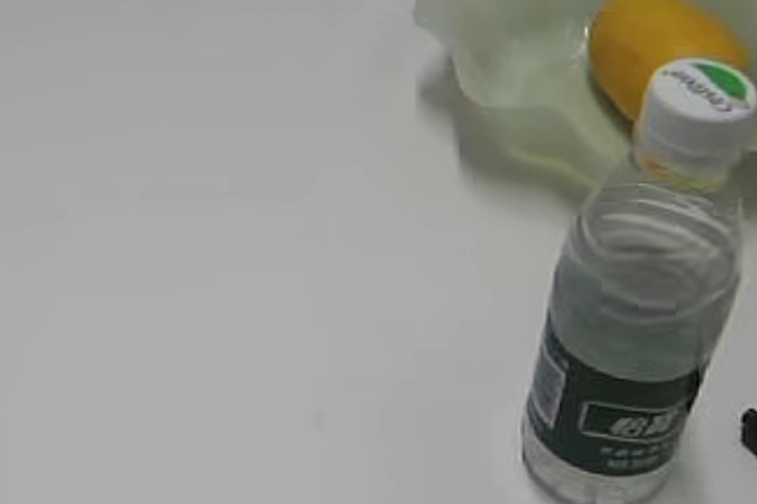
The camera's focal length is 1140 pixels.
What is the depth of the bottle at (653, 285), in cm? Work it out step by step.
Real span ≈ 5.3 cm
Edges: (563, 255), (728, 311)
Apparent span = √((728 − 563)² + (311 − 255)²) = 174 px
Distance from the camera = focal length × real span ÷ apparent span = 1140 × 5.3 ÷ 174 = 34.7 cm
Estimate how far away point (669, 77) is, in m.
0.32
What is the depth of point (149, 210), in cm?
52.7
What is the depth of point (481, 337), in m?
0.47
